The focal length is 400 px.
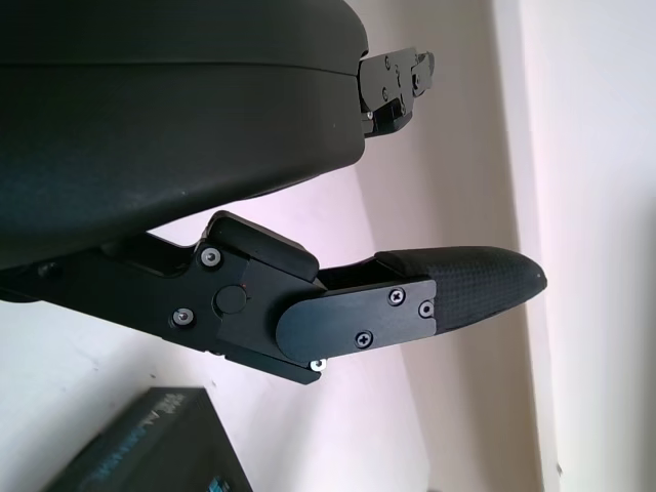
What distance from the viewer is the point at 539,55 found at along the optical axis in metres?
0.328

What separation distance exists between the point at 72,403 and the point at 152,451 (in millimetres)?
38

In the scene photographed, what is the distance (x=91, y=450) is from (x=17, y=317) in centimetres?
6.0

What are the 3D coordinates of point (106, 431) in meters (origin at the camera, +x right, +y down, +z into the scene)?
(-0.093, 0.080, 0.168)

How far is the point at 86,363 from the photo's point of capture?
16.5cm

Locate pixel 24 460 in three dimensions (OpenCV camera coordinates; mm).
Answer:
(-108, 78, 142)

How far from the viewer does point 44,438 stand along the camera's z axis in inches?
5.84

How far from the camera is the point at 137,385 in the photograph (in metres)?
0.185

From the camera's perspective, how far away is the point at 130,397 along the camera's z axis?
0.182 m

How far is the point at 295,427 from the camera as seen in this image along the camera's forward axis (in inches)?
12.04

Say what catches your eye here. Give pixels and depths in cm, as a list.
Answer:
- box (155,446): 15.4 cm

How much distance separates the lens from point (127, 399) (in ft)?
0.590

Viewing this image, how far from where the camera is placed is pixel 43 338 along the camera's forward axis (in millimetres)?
151
